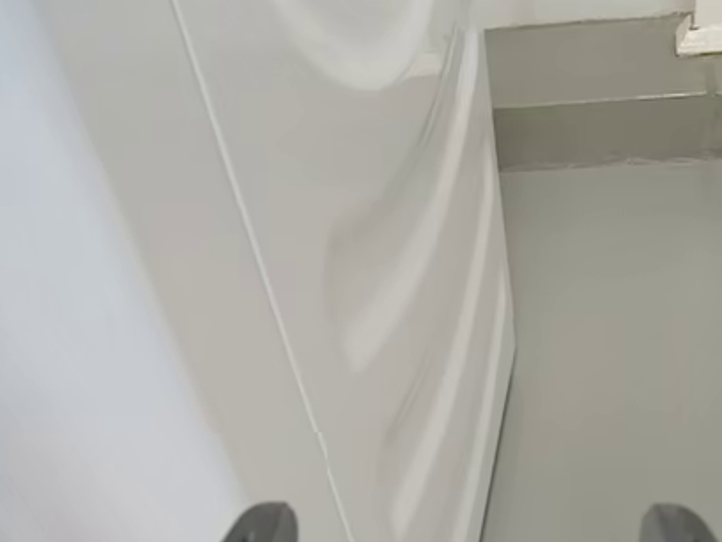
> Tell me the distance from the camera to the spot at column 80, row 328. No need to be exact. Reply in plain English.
The depth is 20 cm.
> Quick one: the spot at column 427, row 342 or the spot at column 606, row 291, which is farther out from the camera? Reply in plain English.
That's the spot at column 606, row 291.
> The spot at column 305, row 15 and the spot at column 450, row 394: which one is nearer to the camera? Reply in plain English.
The spot at column 305, row 15 is closer to the camera.
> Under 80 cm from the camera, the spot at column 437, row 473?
yep
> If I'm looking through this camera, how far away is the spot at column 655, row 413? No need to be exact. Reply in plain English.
It's roughly 60 cm from the lens.
